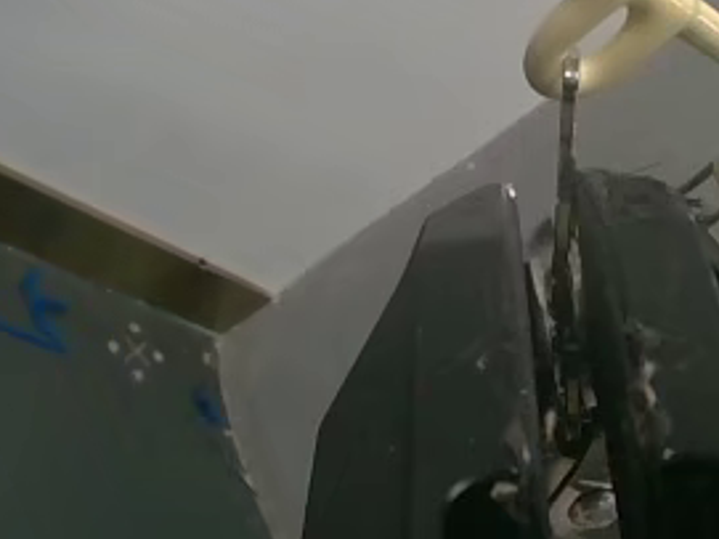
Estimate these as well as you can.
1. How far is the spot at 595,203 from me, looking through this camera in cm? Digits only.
8.8
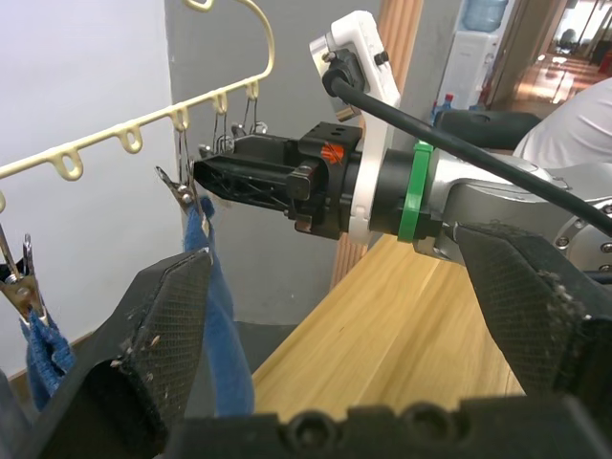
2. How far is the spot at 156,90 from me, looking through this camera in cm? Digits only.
95.4
